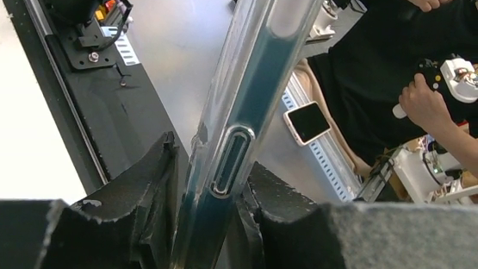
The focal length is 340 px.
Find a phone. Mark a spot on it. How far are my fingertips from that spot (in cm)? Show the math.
Where the fingertips would meet: at (203, 141), depth ≈ 14.9 cm
Phone: at (307, 122), depth ≈ 73.5 cm
Forward = object depth - fingertip depth = 73.5 - 14.9 = 58.6 cm
Right of the fingertips ≈ 22.7 cm
Down from the fingertips ≈ 3.1 cm
Total distance = √(forward² + right² + down²) = √(58.6² + 22.7² + 3.1²) = 62.9 cm
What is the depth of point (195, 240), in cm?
9.0
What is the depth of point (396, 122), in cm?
84.3
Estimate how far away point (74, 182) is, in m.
0.367
